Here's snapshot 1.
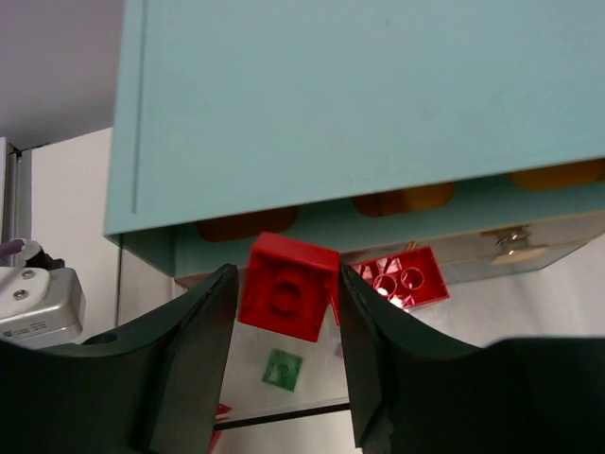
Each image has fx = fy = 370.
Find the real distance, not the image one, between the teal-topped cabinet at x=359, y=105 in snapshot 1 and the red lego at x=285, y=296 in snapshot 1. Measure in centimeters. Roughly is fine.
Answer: Approx. 11 cm.
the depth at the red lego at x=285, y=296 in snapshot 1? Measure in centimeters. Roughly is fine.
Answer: Approx. 14 cm.
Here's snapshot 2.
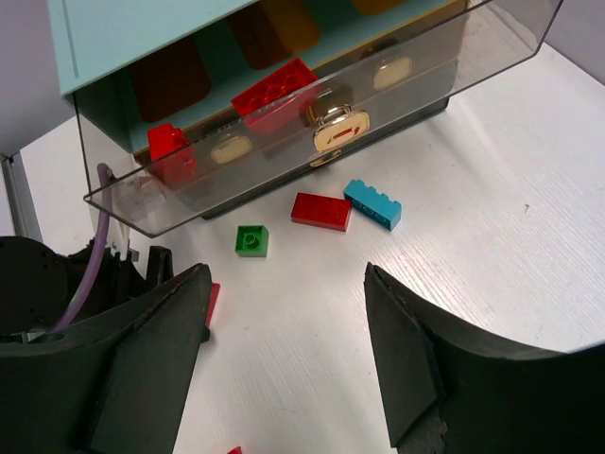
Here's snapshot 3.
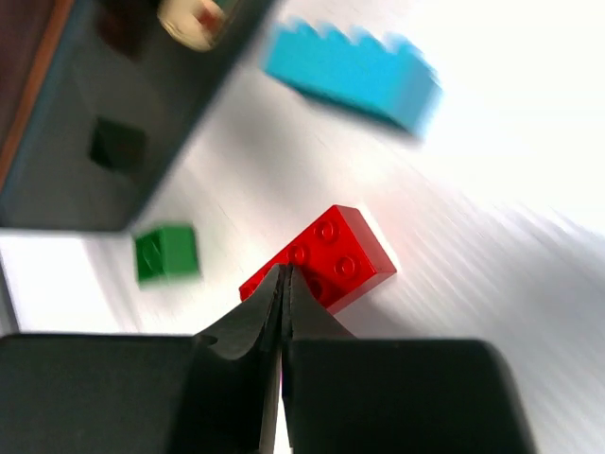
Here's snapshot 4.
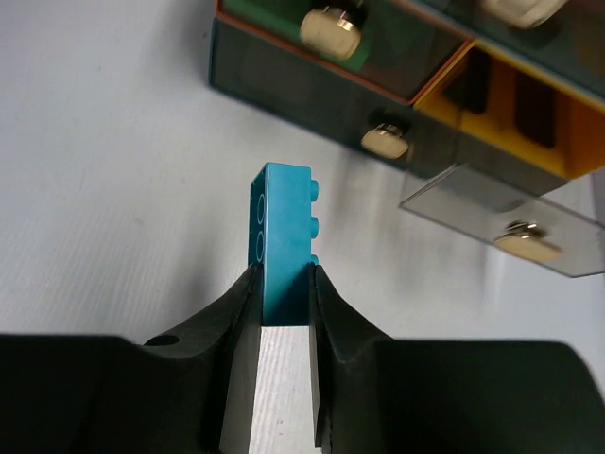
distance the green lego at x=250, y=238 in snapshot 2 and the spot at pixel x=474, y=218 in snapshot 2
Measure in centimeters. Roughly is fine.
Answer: Approx. 25 cm.
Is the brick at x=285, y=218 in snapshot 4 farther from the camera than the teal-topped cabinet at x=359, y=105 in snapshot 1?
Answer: No.
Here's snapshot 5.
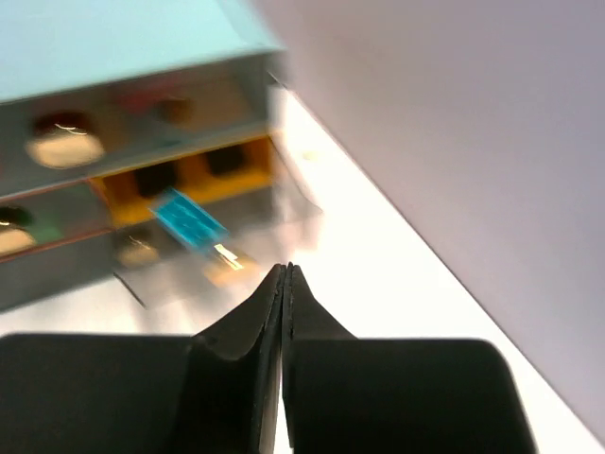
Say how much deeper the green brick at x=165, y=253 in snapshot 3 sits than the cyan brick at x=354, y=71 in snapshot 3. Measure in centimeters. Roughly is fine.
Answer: Approx. 8 cm.
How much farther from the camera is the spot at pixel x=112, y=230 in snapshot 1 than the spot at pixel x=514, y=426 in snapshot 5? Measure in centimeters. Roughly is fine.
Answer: 15 cm.
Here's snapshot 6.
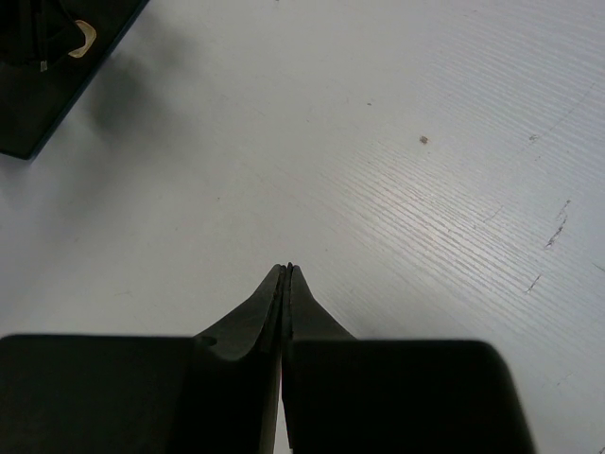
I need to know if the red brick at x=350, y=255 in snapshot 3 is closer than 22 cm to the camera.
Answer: Yes.
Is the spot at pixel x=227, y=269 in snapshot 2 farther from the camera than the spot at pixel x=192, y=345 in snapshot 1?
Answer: Yes.
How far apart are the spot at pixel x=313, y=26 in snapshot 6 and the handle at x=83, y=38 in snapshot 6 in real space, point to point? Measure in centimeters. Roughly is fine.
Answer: Approx. 23 cm.
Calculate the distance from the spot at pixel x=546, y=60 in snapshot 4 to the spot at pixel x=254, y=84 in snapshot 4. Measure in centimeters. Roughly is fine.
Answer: Approx. 22 cm.
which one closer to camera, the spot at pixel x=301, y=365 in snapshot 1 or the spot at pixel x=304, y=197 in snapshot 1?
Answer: The spot at pixel x=304, y=197 in snapshot 1.
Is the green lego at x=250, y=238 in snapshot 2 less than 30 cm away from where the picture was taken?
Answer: No.
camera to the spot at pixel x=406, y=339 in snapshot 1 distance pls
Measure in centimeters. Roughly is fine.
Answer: Approx. 8 cm.
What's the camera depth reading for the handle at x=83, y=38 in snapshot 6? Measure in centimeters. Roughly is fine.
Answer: Approx. 37 cm.
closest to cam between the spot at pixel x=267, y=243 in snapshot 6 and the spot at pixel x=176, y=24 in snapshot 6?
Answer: The spot at pixel x=267, y=243 in snapshot 6.
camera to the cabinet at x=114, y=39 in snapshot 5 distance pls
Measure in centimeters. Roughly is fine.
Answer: Approx. 27 cm.
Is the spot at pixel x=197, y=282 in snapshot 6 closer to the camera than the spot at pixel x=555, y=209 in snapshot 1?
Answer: No.
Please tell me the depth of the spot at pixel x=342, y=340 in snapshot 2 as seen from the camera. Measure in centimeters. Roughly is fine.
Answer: Approx. 38 cm.
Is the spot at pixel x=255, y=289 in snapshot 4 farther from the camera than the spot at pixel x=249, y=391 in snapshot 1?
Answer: No.
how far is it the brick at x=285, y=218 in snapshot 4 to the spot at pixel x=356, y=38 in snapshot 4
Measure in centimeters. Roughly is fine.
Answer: Approx. 16 cm.
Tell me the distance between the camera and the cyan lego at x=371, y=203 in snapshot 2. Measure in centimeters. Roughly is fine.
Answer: Approx. 40 cm.
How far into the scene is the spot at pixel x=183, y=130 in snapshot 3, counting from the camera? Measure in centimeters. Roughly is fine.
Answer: Approx. 22 cm.
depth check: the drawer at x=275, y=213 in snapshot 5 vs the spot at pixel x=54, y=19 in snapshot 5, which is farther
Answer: The drawer at x=275, y=213 in snapshot 5.
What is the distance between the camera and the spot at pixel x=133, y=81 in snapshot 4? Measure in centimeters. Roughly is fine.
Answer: Approx. 32 cm.
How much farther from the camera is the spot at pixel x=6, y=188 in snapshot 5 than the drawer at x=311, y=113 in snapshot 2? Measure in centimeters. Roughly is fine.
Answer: 5 cm.
